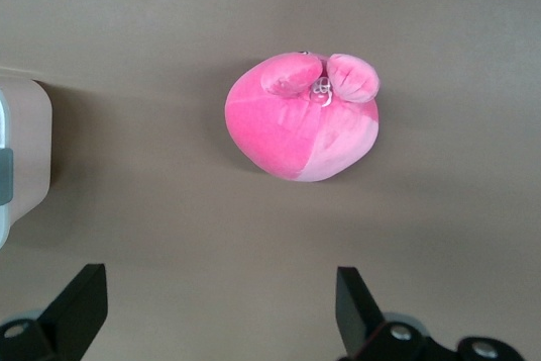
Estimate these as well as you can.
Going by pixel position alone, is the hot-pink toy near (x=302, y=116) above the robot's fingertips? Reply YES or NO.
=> YES
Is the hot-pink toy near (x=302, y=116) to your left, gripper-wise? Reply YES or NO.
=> NO
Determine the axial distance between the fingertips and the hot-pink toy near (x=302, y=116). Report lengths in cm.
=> approximately 24.4 centimeters
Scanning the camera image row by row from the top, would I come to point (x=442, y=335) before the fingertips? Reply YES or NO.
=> NO
